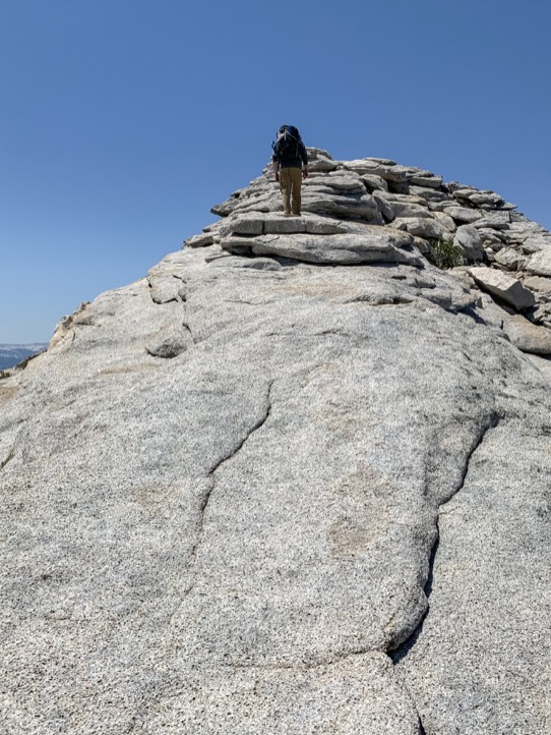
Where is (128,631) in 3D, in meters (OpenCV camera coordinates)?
(-1.80, 3.23, 6.66)

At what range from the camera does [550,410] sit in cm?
1232

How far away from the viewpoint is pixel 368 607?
6.90 m

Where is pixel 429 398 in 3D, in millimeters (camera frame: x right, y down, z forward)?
(3137, 631, 11042)

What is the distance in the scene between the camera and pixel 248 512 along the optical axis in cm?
864

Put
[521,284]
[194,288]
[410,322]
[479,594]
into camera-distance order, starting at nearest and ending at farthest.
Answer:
[479,594] < [410,322] < [194,288] < [521,284]

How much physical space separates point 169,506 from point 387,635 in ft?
12.9

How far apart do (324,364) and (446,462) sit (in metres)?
3.51

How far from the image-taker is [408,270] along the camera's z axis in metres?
19.3

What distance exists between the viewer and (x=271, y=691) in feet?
19.3

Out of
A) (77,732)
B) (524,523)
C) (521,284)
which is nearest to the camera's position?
(77,732)

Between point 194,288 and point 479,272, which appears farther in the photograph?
point 479,272

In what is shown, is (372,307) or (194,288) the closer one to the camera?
(372,307)

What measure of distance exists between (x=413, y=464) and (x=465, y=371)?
386cm

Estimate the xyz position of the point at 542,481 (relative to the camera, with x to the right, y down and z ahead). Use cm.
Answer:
(487, 207, 980)

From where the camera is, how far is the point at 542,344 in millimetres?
17578

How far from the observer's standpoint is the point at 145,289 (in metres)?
20.1

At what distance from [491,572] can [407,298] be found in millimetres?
9226

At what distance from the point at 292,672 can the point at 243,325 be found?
9.12m

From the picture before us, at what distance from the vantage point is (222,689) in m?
5.91

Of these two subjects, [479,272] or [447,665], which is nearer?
[447,665]

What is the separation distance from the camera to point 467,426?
10701mm

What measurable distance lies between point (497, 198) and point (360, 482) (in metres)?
35.5
